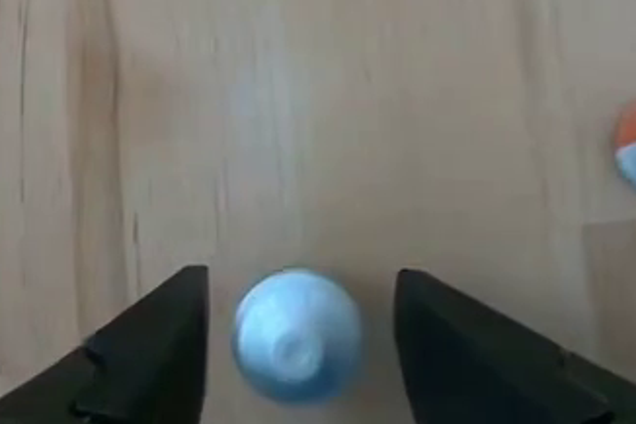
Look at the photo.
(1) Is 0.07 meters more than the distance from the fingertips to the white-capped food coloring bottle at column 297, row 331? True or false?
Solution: true
